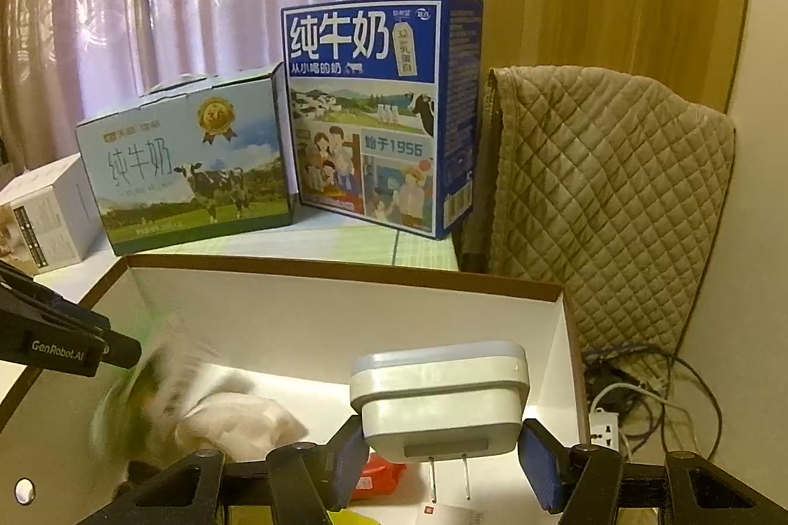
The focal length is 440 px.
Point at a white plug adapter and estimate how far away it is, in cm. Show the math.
Pixel: (440, 398)
Edge pixels: (360, 412), (528, 394)
Apparent span = √((528 − 360)² + (412 − 394)²) = 169 px
Real span ≈ 4.7 cm
Depth = focal length × real span / apparent span = 440 × 4.7 / 169 = 12.2 cm
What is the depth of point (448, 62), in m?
0.381
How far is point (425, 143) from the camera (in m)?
0.445
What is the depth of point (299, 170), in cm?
54.8
